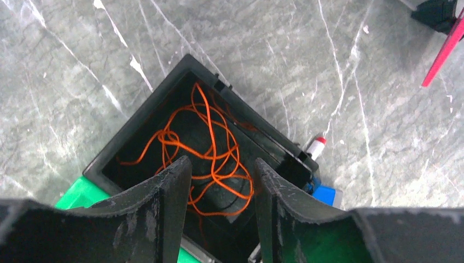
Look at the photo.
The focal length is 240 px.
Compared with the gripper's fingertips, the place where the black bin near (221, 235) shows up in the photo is lower.
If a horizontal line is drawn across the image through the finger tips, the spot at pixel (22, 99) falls above it.
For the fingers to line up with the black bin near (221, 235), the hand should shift 0.4 cm left.
